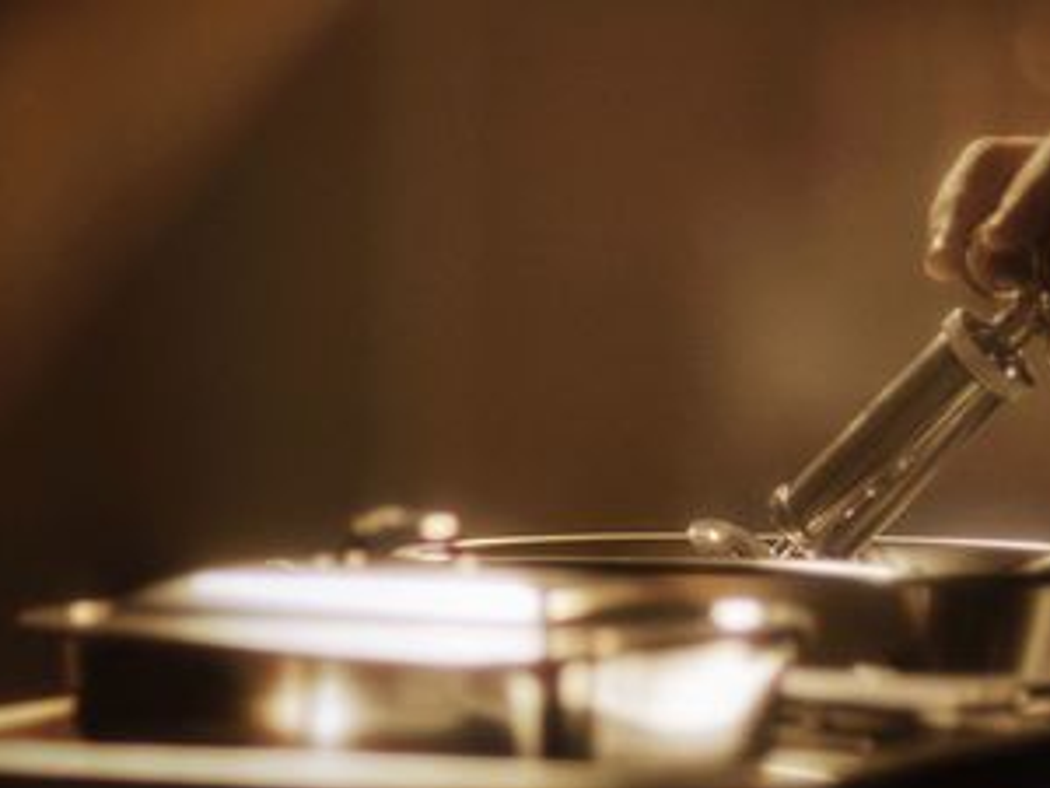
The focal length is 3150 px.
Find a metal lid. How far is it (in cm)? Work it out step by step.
Pixel: (414, 618)
Edge pixels: (22, 618), (806, 625)
Apparent size = √((806 - 22)² + (625 - 618)²) = 784 px
Physical size ≈ 25.6 cm
Depth = focal length · physical size / apparent size = 3150 · 25.6 / 784 = 102.9 cm
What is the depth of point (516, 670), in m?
0.981
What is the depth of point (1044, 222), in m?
1.397
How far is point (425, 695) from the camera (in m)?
0.994
